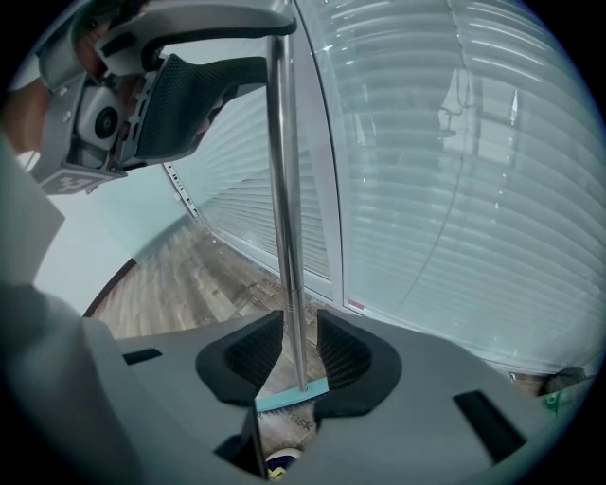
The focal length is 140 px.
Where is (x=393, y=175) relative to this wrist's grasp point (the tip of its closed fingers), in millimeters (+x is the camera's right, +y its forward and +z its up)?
(131, 60, 140)

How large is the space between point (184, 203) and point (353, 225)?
2.111 m

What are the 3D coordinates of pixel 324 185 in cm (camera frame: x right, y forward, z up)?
(3.8, 23.8, 9.4)

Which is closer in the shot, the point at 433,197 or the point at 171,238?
the point at 433,197

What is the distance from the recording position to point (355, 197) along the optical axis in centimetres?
22.0

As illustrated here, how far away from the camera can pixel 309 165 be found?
234mm

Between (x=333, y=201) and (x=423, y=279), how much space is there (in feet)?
0.764

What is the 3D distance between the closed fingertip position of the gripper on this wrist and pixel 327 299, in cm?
43.6

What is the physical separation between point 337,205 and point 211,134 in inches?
16.60

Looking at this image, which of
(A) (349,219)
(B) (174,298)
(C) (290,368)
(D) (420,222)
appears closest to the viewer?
(D) (420,222)

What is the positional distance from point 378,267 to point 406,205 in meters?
0.146

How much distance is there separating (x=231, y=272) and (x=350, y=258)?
2.208 ft

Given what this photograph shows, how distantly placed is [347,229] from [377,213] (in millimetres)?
67

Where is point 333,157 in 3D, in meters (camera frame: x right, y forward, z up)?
(0.048, 0.198, 0.125)

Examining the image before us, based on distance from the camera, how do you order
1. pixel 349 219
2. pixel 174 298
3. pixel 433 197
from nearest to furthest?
pixel 433 197, pixel 349 219, pixel 174 298

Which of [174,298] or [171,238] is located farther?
[171,238]

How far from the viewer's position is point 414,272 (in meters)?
0.228

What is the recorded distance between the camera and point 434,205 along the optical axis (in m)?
0.152

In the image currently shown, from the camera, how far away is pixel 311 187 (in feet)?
0.875

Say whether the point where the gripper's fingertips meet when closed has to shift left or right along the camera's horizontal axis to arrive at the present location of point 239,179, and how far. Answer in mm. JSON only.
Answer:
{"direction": "left", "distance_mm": 186}

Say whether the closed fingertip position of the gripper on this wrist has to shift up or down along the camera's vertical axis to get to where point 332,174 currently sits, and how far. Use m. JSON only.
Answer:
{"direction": "up", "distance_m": 0.158}

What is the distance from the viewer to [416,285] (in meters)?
0.240

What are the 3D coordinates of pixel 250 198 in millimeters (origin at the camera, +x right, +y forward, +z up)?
(-164, 433, 131)

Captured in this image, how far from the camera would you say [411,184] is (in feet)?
0.518

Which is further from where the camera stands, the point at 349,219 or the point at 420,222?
the point at 349,219

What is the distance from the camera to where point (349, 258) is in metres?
0.308

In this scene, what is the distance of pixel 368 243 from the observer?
0.844 feet
